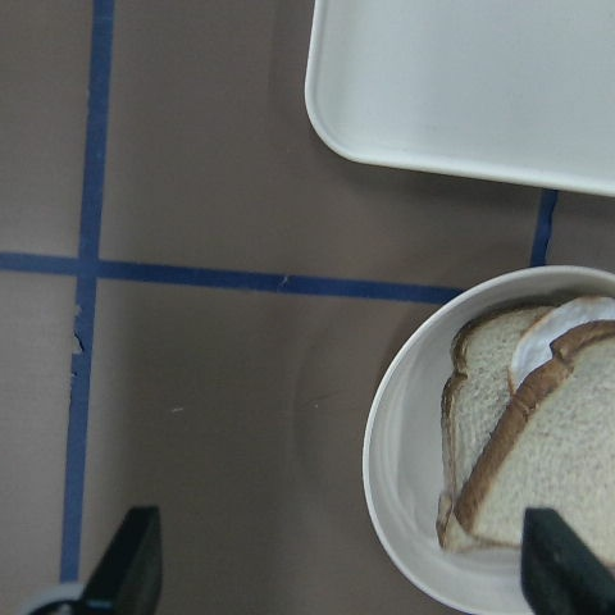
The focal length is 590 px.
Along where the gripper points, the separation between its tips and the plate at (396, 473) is 16.6cm.
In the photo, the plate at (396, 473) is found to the right of the gripper.
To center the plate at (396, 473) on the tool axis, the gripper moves 4.5cm to the right and 5.3cm down.
